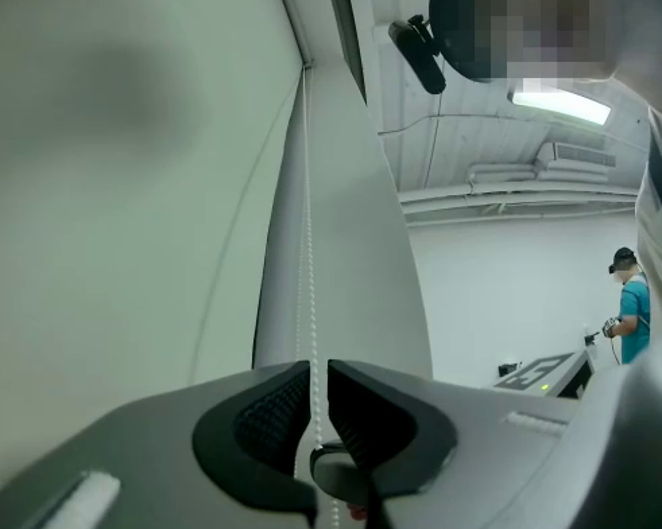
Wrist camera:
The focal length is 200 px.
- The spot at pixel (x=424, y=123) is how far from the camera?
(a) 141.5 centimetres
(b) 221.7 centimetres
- a
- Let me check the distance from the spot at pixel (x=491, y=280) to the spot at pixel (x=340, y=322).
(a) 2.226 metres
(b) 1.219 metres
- a
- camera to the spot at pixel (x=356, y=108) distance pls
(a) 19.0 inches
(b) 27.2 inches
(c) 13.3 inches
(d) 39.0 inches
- a
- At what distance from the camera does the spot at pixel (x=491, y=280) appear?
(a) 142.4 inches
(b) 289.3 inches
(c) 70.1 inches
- c
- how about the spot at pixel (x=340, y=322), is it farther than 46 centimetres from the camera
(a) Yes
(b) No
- b
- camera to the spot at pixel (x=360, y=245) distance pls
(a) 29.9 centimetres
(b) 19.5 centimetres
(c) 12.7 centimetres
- a
